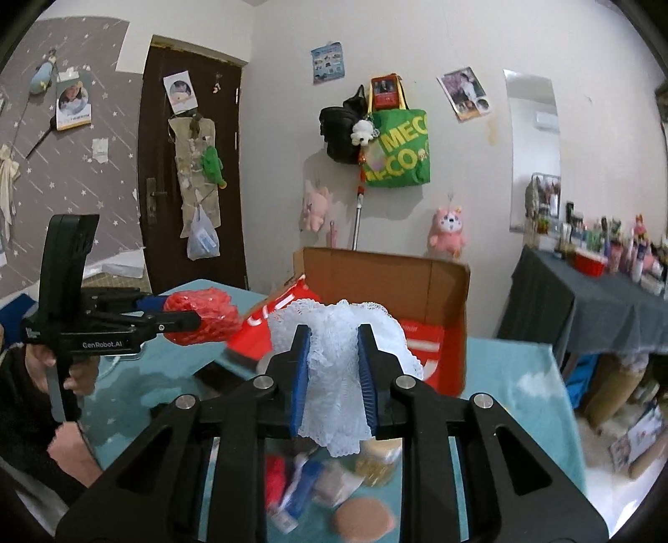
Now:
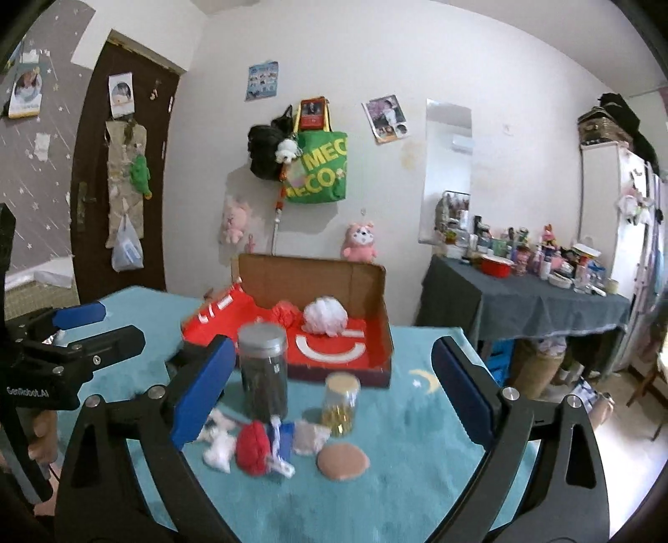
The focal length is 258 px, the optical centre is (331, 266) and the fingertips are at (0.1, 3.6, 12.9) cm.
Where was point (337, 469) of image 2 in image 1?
[351, 529]
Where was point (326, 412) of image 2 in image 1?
[362, 460]
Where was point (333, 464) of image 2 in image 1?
[349, 523]
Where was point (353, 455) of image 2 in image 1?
[378, 515]
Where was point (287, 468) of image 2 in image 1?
[289, 524]
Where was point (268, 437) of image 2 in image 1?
[286, 477]
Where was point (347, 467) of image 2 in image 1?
[364, 528]
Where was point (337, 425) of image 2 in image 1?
[372, 476]
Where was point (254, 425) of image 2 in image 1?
[276, 459]
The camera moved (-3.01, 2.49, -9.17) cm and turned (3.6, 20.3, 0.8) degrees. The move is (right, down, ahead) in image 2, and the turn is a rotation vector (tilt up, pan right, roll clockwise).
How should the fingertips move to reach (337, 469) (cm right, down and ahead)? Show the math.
Same point in image 1: (351, 529)
Lens distortion: too large to triangulate
Depth by eye ~ 21.2 cm
Right of the camera ~ 0.5 cm
Down from the camera ~ 21.5 cm
From the fingertips = (right, down, depth) - fingertips = (0.5, 21.5, 21.2) - (0.1, 3.6, 12.9) = (0.4, 17.9, 8.3) cm
Is that point where the fingertips would close? no
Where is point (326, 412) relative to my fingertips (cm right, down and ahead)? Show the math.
Same point in image 1: (362, 460)
Lens distortion: too large to triangulate
Depth by eye ~ 27.1 cm
Right of the camera ~ -0.6 cm
Down from the camera ~ 17.2 cm
From the fingertips = (right, down, depth) - fingertips = (-0.6, 17.2, 27.1) - (0.1, 3.6, 12.9) = (-0.7, 13.6, 14.2) cm
Is that point where the fingertips would close? no
